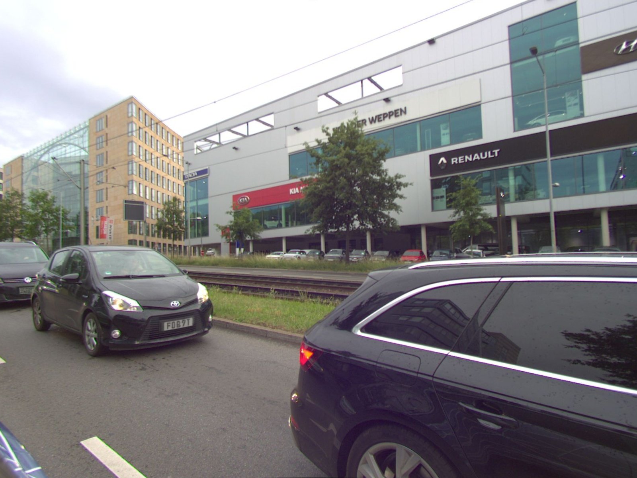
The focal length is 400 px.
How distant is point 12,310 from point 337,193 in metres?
20.7

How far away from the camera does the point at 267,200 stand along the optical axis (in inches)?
1953

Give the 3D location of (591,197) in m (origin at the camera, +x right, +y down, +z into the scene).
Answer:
(19.74, -2.93, 28.87)

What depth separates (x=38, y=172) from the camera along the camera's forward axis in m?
27.2

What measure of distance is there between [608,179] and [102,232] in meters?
72.1

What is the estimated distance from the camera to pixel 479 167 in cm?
3370

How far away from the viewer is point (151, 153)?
7848 cm

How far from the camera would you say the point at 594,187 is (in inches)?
1136

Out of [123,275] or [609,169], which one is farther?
[609,169]

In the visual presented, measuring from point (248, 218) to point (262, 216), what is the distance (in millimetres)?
12534

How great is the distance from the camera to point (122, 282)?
5572 mm

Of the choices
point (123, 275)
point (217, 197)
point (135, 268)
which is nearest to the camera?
point (123, 275)

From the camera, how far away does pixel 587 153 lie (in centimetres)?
2911

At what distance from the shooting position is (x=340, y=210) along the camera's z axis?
30070 millimetres

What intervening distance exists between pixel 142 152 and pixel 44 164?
2050 inches

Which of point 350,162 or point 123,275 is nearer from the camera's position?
point 123,275

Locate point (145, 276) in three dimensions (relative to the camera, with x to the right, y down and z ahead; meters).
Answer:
(-2.63, 0.56, 6.01)

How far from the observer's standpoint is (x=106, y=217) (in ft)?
247

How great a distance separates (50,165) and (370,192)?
21.7 m

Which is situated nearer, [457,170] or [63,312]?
[63,312]

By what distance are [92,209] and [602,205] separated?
82622 mm

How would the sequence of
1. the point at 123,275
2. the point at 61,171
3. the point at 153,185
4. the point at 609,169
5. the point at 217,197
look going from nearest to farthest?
the point at 123,275
the point at 61,171
the point at 609,169
the point at 217,197
the point at 153,185

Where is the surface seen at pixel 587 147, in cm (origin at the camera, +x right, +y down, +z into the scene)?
(1952, -647, 2898)
